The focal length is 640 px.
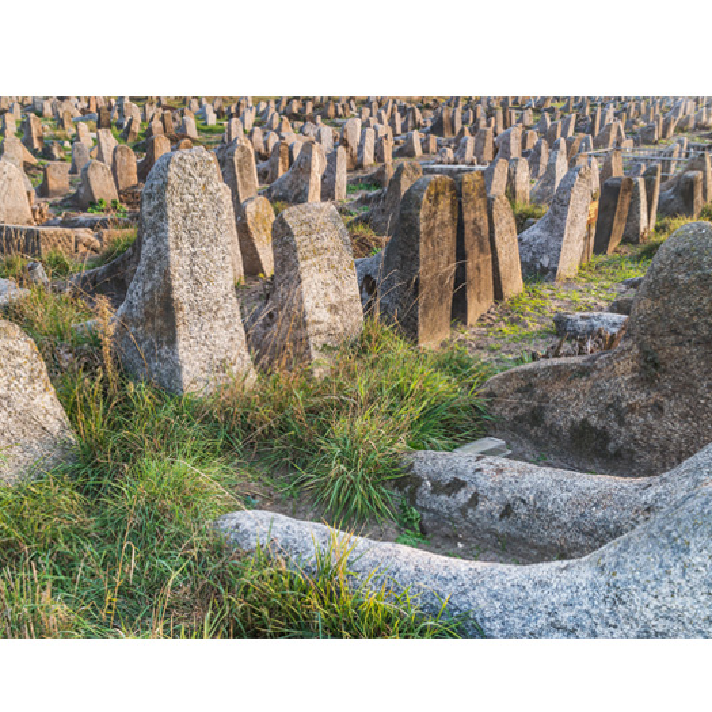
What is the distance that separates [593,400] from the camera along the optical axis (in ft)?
10.6

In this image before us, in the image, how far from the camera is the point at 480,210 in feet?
17.2

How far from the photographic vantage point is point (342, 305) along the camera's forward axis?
4071 mm

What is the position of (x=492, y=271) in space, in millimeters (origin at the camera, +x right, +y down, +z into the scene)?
(1205, -739, 5622)

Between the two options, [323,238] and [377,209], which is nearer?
[323,238]

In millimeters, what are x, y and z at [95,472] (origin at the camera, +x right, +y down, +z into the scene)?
(-1224, 549, 3005)

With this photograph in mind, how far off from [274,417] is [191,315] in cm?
70

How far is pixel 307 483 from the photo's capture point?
3039mm

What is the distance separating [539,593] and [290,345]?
7.55ft

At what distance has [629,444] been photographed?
312 centimetres

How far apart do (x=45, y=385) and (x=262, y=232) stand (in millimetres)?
3754

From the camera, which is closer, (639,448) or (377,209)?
(639,448)

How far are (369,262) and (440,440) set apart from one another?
2422 mm

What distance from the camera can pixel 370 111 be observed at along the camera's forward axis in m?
17.8

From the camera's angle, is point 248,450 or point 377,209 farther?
point 377,209

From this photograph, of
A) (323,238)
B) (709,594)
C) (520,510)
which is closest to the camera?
(709,594)

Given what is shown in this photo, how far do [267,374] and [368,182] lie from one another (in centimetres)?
833

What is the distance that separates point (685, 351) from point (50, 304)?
13.1ft

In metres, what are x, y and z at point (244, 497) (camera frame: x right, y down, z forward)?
(-0.52, 0.66, 2.99)

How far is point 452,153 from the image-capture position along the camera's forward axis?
13.5 metres

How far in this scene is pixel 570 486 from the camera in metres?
2.62

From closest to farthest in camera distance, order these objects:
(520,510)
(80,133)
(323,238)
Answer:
(520,510) → (323,238) → (80,133)

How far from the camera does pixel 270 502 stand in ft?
9.84
